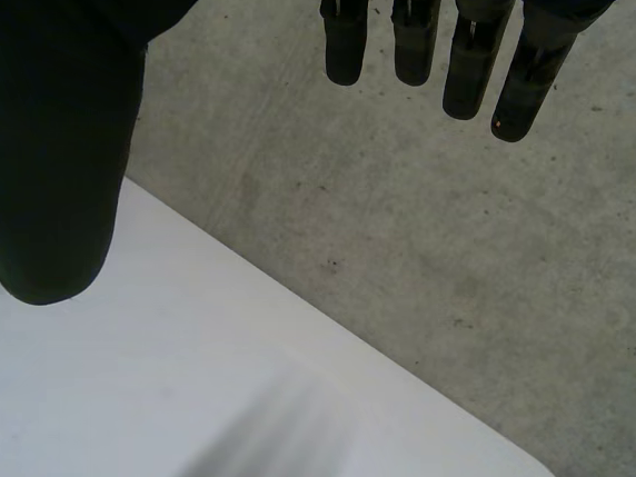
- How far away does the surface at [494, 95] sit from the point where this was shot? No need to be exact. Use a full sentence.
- Seen from the camera, the surface at [494, 95] lies at a depth of 58 centimeters.
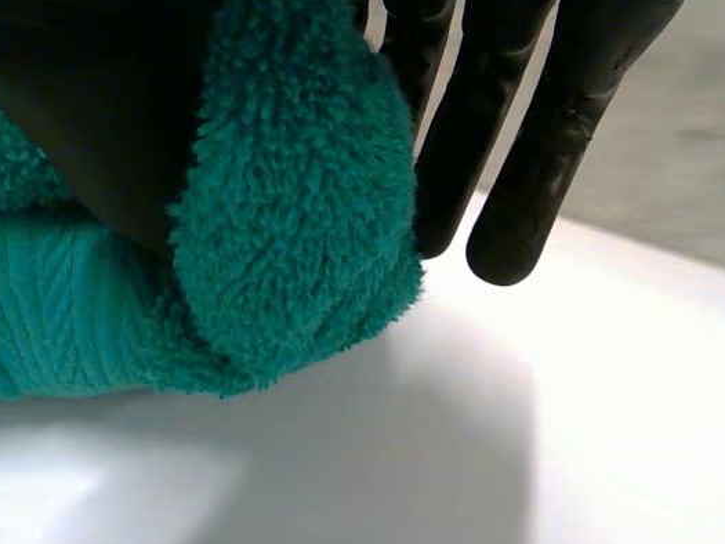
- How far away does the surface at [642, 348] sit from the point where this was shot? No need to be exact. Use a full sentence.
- Seen from the camera, the surface at [642, 348] lies at a depth of 28 centimeters.
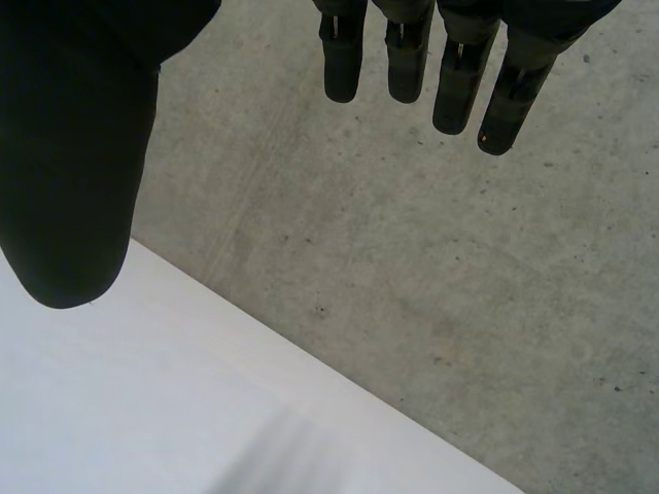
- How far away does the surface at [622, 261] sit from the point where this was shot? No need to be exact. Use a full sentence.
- Seen from the camera, the surface at [622, 261] lies at a depth of 57 centimeters.
